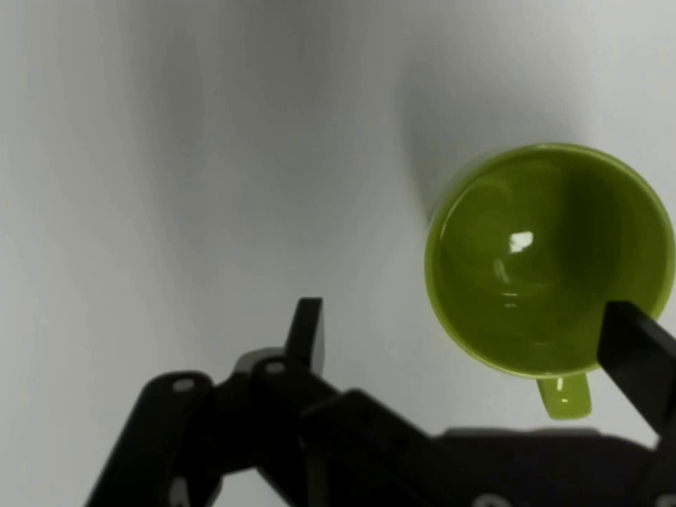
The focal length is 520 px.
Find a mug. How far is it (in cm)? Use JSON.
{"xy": [541, 261], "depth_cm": 27.1}
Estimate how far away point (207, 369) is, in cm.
31.7
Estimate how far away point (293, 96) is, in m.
0.27
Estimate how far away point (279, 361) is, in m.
0.12
